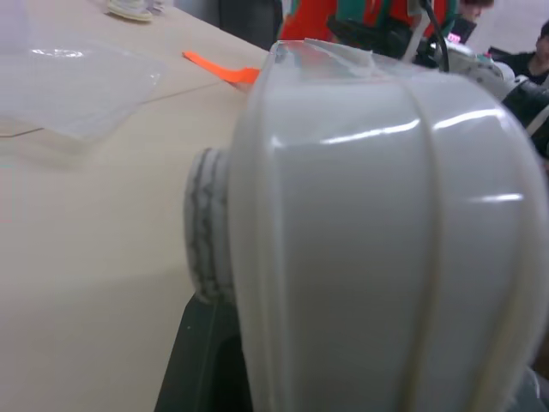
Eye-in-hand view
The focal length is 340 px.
**Question:** Which sits in front relative to the camera, the surface at (453,314) or the surface at (503,78)?
**Answer:** the surface at (453,314)

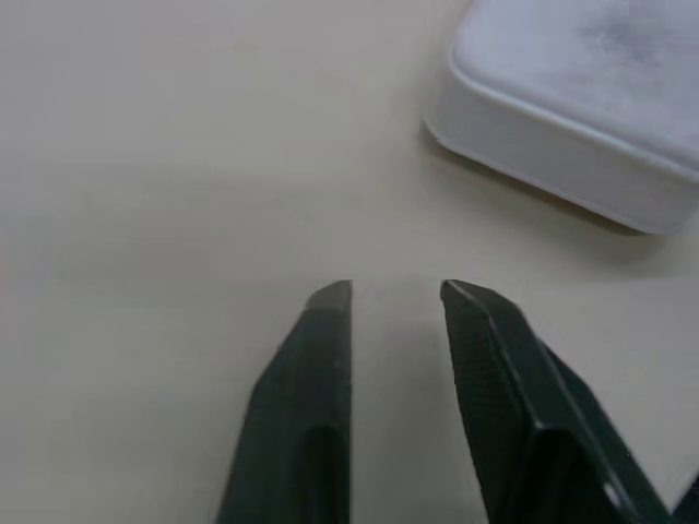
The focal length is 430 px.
**Question:** Which sits in front relative to the camera, the surface at (502,491) or the surface at (470,54)?
**Answer:** the surface at (502,491)

